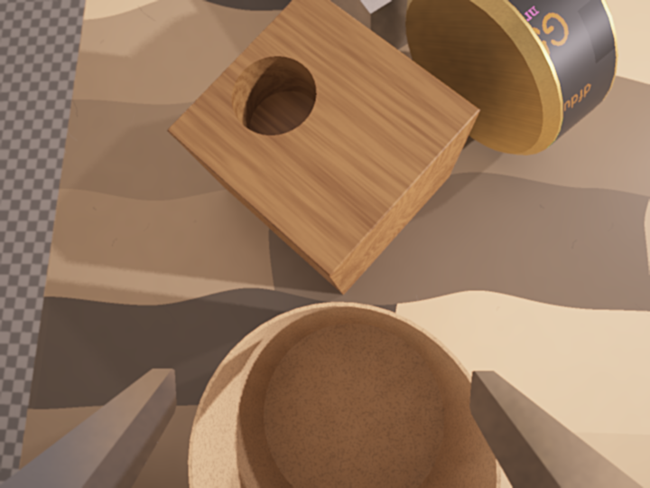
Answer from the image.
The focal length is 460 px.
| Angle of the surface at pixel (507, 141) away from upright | 0 deg |
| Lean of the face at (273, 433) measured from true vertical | 90 deg |
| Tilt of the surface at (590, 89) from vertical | 27 deg |
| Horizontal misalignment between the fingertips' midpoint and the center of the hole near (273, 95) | 0.10 meters |
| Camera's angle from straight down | 13 deg |
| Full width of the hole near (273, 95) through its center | 0.03 meters |
